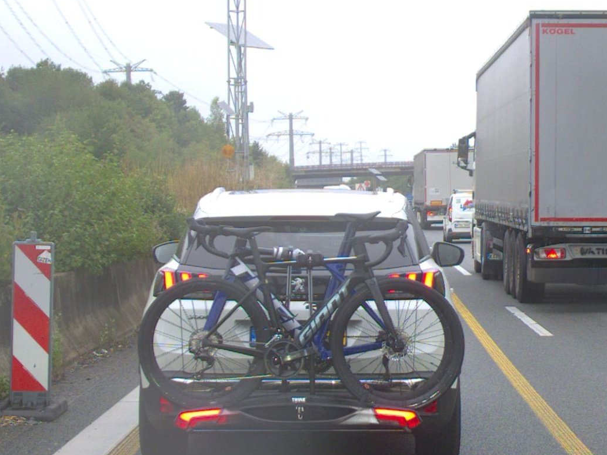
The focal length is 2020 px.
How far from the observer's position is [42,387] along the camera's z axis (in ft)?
45.6

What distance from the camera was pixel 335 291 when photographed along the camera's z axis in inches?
412

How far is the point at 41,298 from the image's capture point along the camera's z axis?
13883 mm

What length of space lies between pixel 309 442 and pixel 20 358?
14.7ft

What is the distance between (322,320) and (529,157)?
65.1 feet

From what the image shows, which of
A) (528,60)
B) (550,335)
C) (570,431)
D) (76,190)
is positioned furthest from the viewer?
(528,60)

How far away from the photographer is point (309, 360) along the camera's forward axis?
32.7 ft

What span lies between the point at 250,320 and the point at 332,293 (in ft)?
1.53

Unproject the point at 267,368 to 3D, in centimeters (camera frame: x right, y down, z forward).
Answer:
(-19, 72, 1041)

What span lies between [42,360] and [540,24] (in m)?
15.6

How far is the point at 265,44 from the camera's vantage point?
200 feet

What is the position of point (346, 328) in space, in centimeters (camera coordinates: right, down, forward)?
(22, 51, 1036)

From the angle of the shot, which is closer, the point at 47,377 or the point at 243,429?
the point at 243,429

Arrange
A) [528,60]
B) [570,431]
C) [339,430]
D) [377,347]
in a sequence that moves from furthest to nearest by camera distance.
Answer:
1. [528,60]
2. [570,431]
3. [377,347]
4. [339,430]

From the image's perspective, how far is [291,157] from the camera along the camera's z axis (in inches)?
2578

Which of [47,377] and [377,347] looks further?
[47,377]

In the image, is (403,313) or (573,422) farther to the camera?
(573,422)

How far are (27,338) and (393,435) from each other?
4.26 metres

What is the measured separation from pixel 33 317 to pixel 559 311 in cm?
1378

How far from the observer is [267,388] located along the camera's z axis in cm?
997

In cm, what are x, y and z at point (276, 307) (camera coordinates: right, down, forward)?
(-14, 40, 1027)

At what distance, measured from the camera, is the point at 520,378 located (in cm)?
1698

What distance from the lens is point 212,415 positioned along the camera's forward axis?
10007 millimetres
